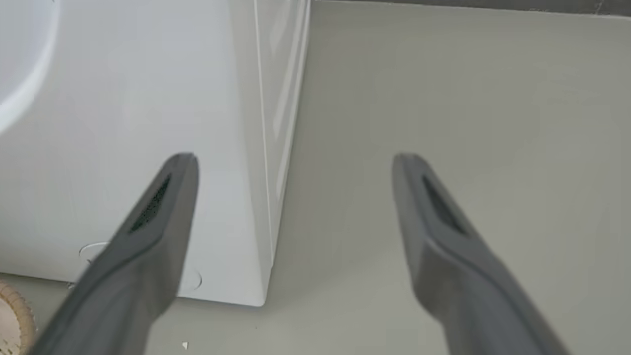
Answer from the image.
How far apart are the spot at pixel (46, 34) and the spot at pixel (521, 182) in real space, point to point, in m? 0.564 metres
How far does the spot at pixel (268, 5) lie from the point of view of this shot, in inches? Maybe 13.6 inches.
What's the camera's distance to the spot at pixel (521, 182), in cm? The depth is 63.6 centimetres.
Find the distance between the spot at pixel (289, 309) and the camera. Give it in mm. Its depth is about 531 millimetres.
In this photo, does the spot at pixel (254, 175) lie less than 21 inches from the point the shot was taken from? Yes.
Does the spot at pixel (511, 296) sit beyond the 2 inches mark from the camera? Yes.
